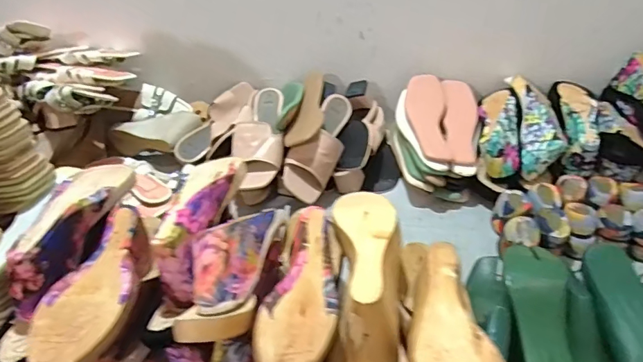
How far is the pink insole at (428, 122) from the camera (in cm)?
92.5
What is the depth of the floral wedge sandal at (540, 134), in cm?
91.2
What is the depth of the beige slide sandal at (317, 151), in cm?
91.0
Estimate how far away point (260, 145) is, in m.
0.863
